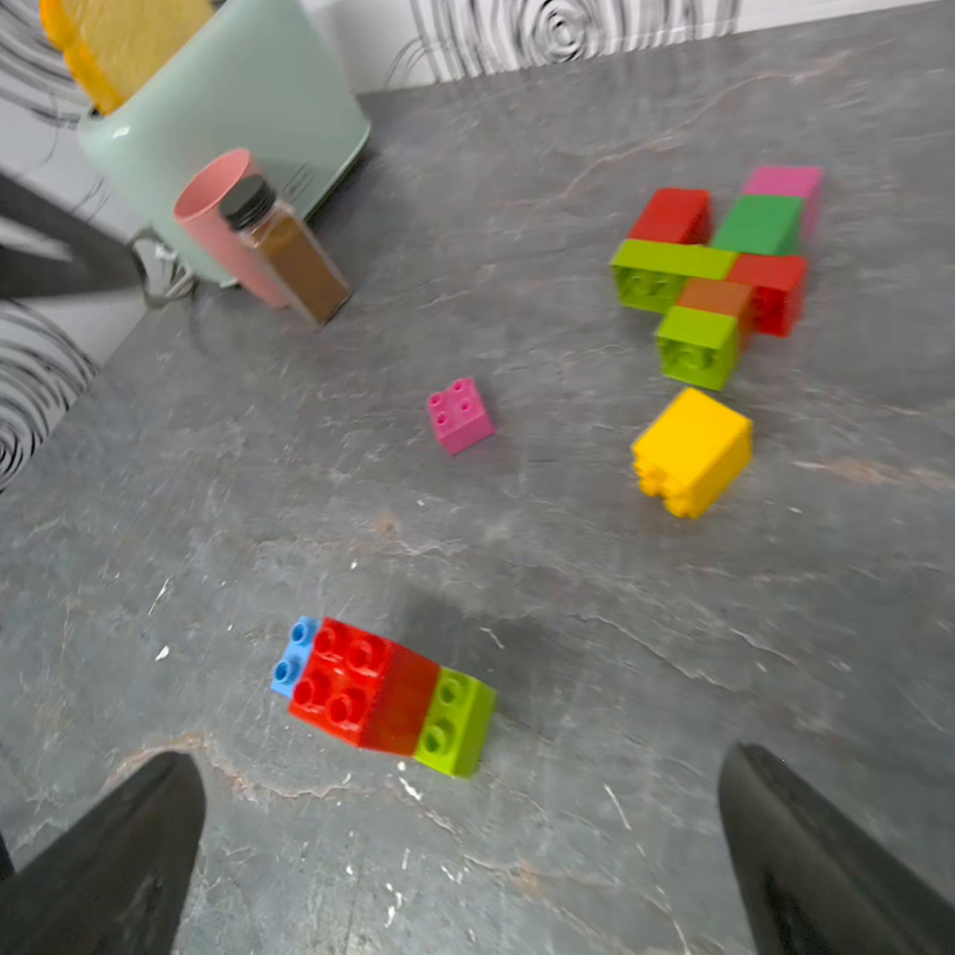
<question>Of the two ends of the x-interval covering the yellow brick @ <690, 453> and the lime brick @ <456, 722>, which, left or right, is set by the lime brick @ <456, 722>? Answer in JSON.</question>
<answer>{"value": "left"}</answer>
<question>Would a camera move just long enough to touch the pink brick @ <460, 413> be too short to touch the lime brick @ <456, 722>? Answer in JSON.</question>
<answer>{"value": "no"}</answer>
<question>If they were exactly equal in size, which would fill less of the frame: the square red brick @ <342, 678> or the pink brick @ <460, 413>? Answer in JSON.</question>
<answer>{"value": "the pink brick"}</answer>
<question>Suppose a coordinate system puts the lime brick @ <456, 722> at a lower x than the yellow brick @ <690, 453>. Toward which image side, left or right, does x increase? Answer in JSON.</question>
<answer>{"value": "right"}</answer>
